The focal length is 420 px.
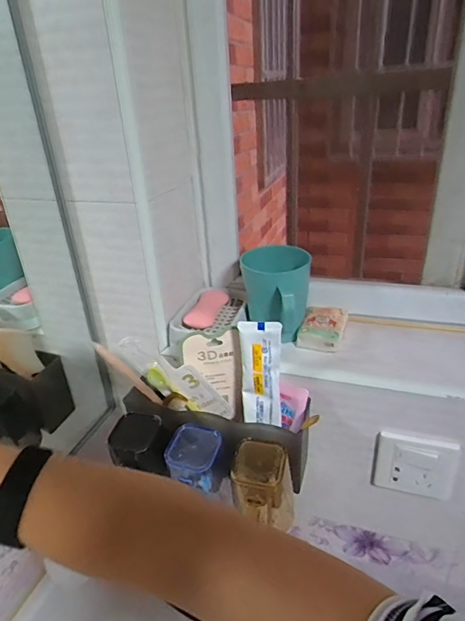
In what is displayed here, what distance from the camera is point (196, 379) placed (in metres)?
0.497

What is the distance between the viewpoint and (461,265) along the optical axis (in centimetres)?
54.8

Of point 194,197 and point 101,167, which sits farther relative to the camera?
point 194,197

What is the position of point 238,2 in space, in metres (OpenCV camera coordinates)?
(0.019, -1.078, 1.475)

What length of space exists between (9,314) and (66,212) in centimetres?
21.6

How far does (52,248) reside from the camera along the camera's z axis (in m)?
0.537

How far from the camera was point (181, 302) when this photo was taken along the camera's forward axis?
59.4cm

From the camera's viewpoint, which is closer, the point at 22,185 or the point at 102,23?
the point at 102,23

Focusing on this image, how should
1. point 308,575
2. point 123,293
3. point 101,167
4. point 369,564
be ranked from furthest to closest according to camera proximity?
point 369,564
point 123,293
point 101,167
point 308,575

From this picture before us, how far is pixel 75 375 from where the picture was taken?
25.34 inches

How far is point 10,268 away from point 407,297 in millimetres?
594

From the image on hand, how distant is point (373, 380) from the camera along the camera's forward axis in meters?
0.485

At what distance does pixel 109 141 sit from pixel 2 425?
1.356 ft

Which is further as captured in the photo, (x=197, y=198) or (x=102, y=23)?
(x=197, y=198)

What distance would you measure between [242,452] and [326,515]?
23.3 centimetres

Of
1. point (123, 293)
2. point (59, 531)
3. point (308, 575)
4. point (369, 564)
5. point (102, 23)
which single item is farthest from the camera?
point (369, 564)

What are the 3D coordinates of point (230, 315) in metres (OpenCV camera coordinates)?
(-0.003, 0.007, 0.579)

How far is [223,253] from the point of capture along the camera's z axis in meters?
0.598

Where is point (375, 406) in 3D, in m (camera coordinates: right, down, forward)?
(0.168, 0.113, 0.493)

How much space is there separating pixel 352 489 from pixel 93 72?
1.903 feet

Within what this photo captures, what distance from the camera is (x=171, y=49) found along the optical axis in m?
0.488

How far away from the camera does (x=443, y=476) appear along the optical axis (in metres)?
0.501

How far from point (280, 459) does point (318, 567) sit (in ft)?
0.595
